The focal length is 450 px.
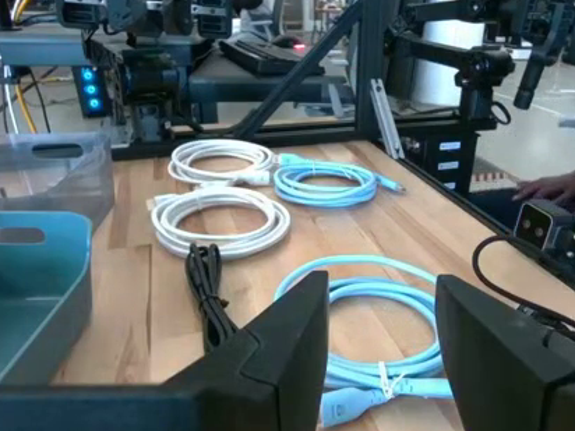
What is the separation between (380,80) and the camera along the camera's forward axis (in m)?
0.730

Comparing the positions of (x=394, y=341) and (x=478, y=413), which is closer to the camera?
(x=478, y=413)

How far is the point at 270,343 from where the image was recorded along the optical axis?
71mm

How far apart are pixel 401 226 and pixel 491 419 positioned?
0.404 m

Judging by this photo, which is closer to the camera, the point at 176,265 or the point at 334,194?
the point at 176,265

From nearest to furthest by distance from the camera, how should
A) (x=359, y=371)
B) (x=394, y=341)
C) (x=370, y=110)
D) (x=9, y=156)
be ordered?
(x=359, y=371), (x=394, y=341), (x=9, y=156), (x=370, y=110)

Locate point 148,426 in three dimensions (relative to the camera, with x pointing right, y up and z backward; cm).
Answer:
(-1.1, -1.7, -3.7)

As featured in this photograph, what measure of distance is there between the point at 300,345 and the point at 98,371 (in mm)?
270

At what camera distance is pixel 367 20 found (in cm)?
69.7

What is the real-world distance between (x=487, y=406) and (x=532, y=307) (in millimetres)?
265

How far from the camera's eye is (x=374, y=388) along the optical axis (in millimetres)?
256

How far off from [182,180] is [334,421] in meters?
0.385

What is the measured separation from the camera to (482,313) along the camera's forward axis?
79mm

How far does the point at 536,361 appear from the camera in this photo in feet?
0.198

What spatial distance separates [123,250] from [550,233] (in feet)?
1.253

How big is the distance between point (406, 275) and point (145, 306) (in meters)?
0.217

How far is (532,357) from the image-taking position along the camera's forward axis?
62 millimetres

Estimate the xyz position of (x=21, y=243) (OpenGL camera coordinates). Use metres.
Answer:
(-0.205, -0.022, -0.376)

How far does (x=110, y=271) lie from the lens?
0.390m

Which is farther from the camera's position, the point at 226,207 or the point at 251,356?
the point at 226,207

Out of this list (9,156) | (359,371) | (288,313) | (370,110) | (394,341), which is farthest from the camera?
(370,110)

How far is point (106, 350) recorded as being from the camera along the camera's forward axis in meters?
0.314

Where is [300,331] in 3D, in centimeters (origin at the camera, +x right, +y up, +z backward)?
(0.2, -1.9, -7.6)
